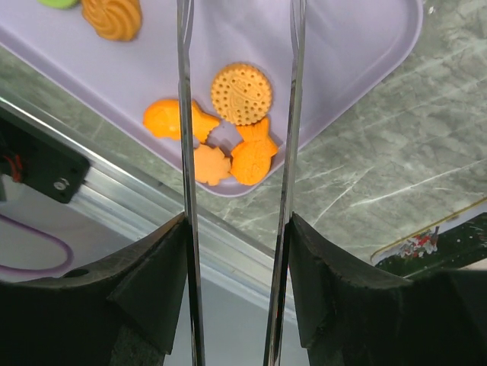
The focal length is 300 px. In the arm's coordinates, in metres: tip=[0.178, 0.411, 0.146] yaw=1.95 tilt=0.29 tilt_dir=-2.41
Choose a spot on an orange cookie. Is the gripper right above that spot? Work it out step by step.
Orange cookie: pixel (240, 88)
Where the gripper would land: (259, 123)
Gap right in the image ≈ -0.014 m
Gap up in the image ≈ 0.029 m
Image right, in the arm's axes = (cos(yaw), sin(yaw)) = (cos(1.95), sin(1.95)) = (-0.370, 0.929)
Image up, in the arm's axes = (-sin(yaw), cos(yaw)) = (-0.929, -0.370)
Move = gap right · image right + gap up · image up = -0.014 · (-0.370, 0.929) + 0.029 · (-0.929, -0.370) = (-0.022, -0.024) m
New position = tip + move = (0.178, 0.411) + (-0.022, -0.024) = (0.156, 0.387) m
Length of the move = √((-0.022)² + (-0.024)²) = 0.033 m
Lined up (within 0.02 m)? 0.033 ≥ 0.02, so no
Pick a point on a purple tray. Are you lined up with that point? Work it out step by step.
Purple tray: pixel (361, 40)
Where the gripper would land: (259, 123)
Gap right in the image ≈ 0.071 m
Gap up in the image ≈ 0.062 m
Image right, in the arm's axes = (cos(yaw), sin(yaw)) = (cos(1.95), sin(1.95)) = (-0.370, 0.929)
Image up, in the arm's axes = (-sin(yaw), cos(yaw)) = (-0.929, -0.370)
Move = gap right · image right + gap up · image up = 0.071 · (-0.370, 0.929) + 0.062 · (-0.929, -0.370) = (-0.084, 0.043) m
New position = tip + move = (0.178, 0.411) + (-0.084, 0.043) = (0.094, 0.454) m
Length of the move = √((-0.084)² + 0.043²) = 0.094 m
Lined up (within 0.02 m)? 0.094 ≥ 0.02, so no
